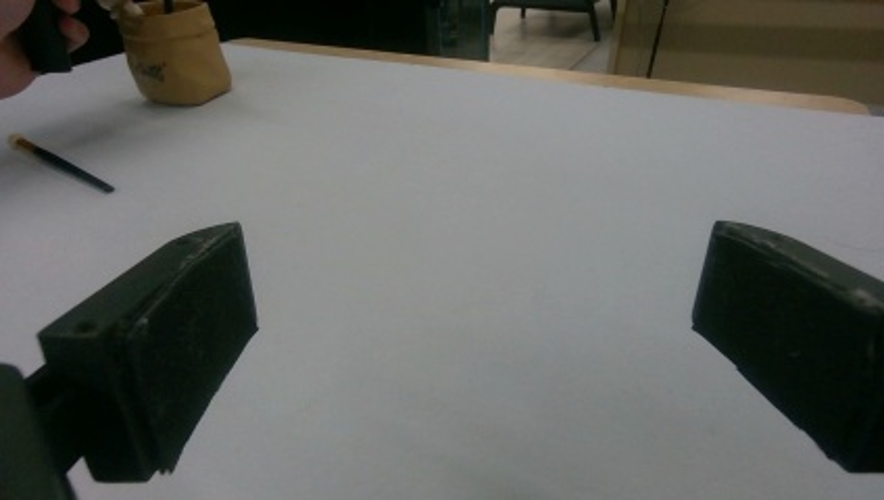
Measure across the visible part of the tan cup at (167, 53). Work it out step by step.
Physical size ≈ 7.8 cm
Edges: (131, 65), (216, 39)
Size in pixels = sqrt((216 - 131)^2 + (65 - 39)^2) = 89 px
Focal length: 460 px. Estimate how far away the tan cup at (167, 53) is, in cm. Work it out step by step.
Depth = focal length * physical size / size in pixels = 460 * 7.8 / 89 = 40.3 cm
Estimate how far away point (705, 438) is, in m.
0.142
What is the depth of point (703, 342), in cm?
17.2
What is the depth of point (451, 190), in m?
0.275
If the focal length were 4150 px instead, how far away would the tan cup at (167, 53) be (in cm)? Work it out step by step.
Depth = focal length * physical size / size in pixels = 4150 * 7.8 / 89 = 363.7 cm
